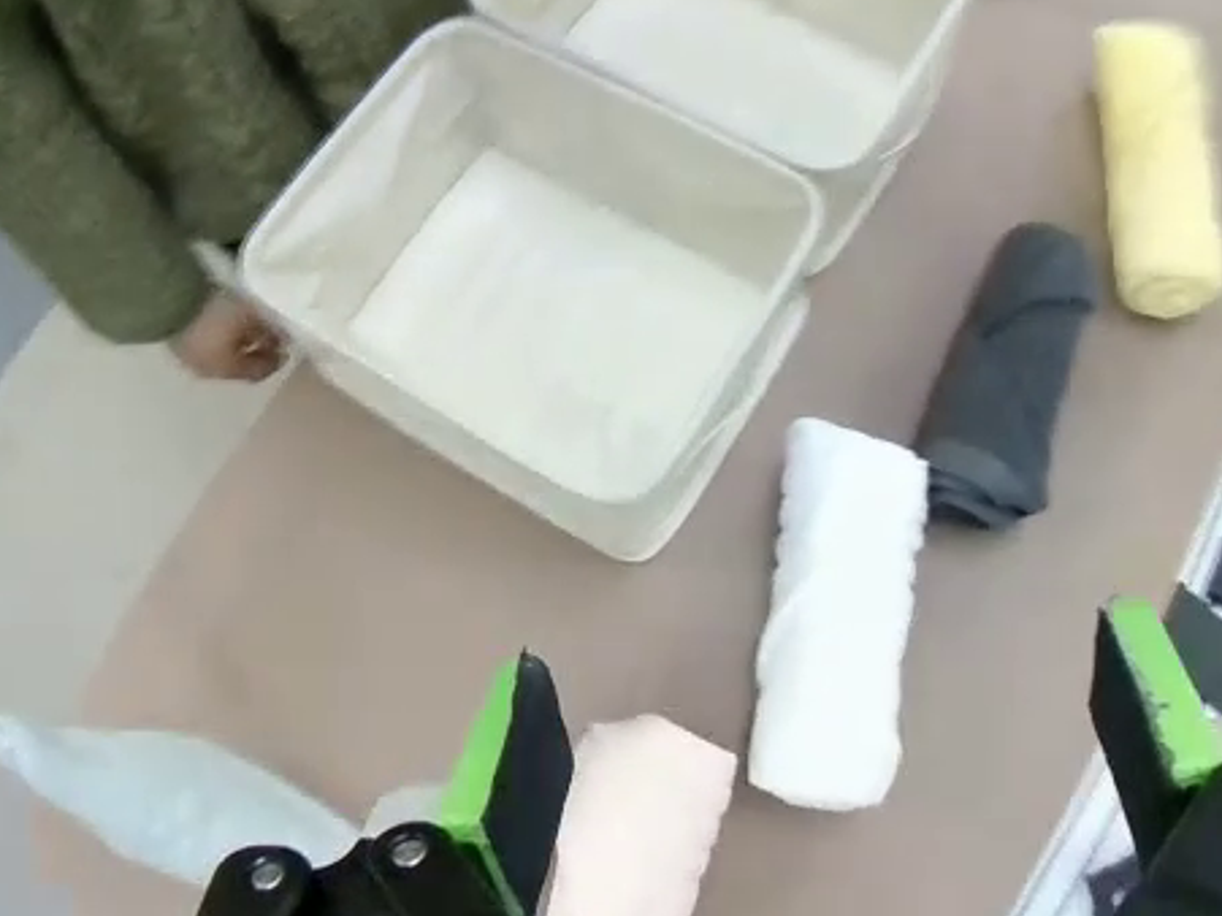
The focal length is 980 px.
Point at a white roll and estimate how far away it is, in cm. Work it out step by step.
Location: (852, 513)
Endpoints: (818, 809), (857, 434)
Span in pixels = √((857 − 818)² + (809 − 434)²) = 377 px
Real span ≈ 21.1 cm
Distance = focal length × real span ÷ span in pixels = 980 × 21.1 ÷ 377 = 54.8 cm
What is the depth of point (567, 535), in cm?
61.2
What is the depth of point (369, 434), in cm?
63.0
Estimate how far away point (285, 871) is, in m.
0.092
